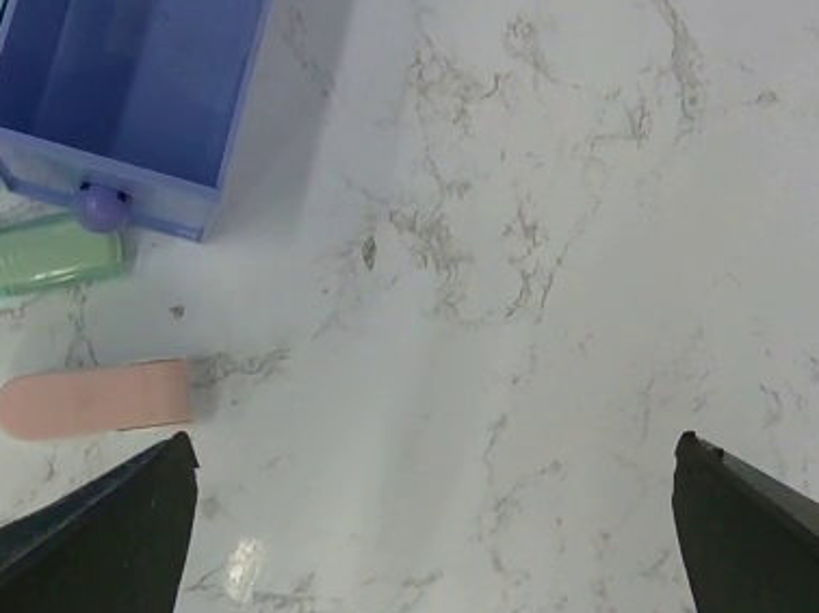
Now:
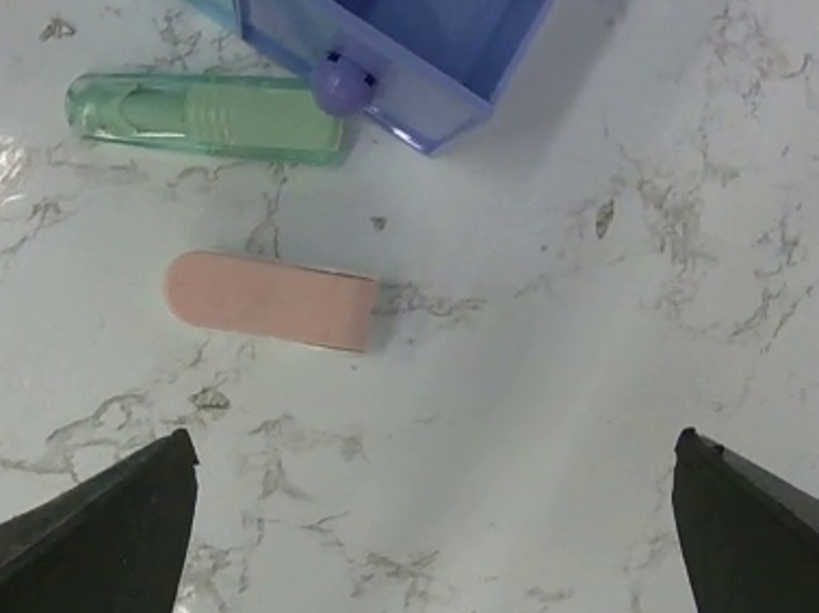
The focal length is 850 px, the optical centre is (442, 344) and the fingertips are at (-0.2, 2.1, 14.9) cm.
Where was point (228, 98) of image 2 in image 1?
[13, 244]
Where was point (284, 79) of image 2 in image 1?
[59, 214]
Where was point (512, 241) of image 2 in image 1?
[296, 293]
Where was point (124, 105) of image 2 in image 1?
out of view
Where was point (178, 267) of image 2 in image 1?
[3, 396]
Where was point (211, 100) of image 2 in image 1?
out of view
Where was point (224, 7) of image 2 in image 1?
out of view
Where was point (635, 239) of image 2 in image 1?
[401, 261]
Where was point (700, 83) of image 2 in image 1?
[415, 121]
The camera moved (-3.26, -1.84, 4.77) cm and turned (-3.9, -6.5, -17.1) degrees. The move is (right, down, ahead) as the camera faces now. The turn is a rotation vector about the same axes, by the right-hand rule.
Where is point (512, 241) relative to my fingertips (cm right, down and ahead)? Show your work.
Match in image 1: (296, 293)
Lens distortion: small
Corrected for the turn = (296, 293) rotated by (3.9, 6.5, 17.1) degrees = (421, 210)
Disparity in x = 421 - 512 = -91 px
Pixels from centre = 421 - 442 = -21 px
Depth = (focal length × move right - pixels from centre × move ahead) / disparity = (850 × (-3.26) - (-21) × 4.77) / (-91) = (-2771 - (-100.17)) / (-91) = -2670.83 / (-91) = 29.3 cm
Right of the camera = (x - centre x) × depth / focal length = (512 - 442) × 29.3 / 850 = 2.4 cm
Down from the camera = (y - centre y) × depth / focal length = (241 - 344) × 29.3 / 850 = -3.6 cm
Offset = (right, down, depth) - fingertips = (2.4, -3.6, 29.3) - (-0.2, 2.1, 14.9) = (2.6, -5.7, 14.4) cm
Would closing now pinch that exact spot? no
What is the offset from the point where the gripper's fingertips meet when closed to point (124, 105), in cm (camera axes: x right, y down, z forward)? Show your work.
Match in image 1: out of view, so can't triangulate
Depth ≈ 26.1 cm
Right of the camera = (x - centre x) × depth / focal length = (124 - 442) × 26.1 / 850 = -9.8 cm
Down from the camera = (y - centre y) × depth / focal length = (105 - 344) × 26.1 / 850 = -7.3 cm
Offset = (right, down, depth) - fingertips = (-9.8, -7.3, 26.1) - (-0.2, 2.1, 14.9) = (-9.6, -9.4, 11.2) cm
Would closing now pinch that exact spot? no
